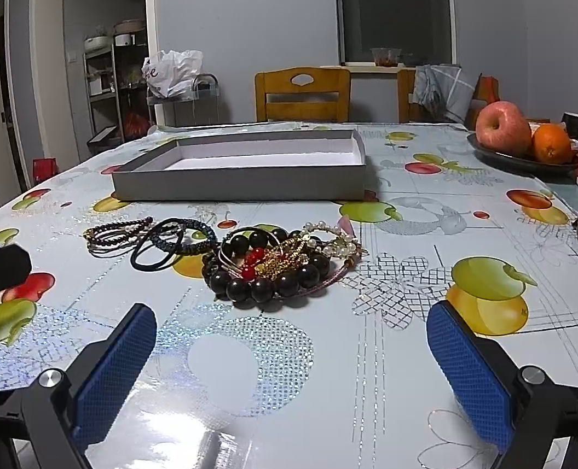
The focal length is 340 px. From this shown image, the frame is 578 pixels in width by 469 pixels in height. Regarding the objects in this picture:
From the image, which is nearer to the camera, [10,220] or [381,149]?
[10,220]

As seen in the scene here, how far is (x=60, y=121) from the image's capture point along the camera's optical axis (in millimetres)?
2041

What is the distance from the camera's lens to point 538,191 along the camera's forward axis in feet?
1.088

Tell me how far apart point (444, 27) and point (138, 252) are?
5.175ft

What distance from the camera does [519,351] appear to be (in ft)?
0.458

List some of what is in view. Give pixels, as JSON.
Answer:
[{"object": "dark bead bracelet", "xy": [265, 284]}]

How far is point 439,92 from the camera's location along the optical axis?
1102mm

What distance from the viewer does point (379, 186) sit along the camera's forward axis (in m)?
0.374

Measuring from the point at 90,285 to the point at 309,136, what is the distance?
0.379 metres

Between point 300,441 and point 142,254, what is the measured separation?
0.200 m

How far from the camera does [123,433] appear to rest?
115mm

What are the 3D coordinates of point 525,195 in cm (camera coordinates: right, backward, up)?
(27.8, -32.4, 4.1)

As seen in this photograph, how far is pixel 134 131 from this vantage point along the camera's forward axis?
2.455 m

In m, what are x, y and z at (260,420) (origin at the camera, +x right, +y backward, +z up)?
(-0.012, -0.126, -0.078)

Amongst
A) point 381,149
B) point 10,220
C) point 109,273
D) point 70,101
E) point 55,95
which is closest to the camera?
point 109,273

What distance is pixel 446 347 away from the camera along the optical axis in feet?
0.321

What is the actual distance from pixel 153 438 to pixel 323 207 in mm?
254
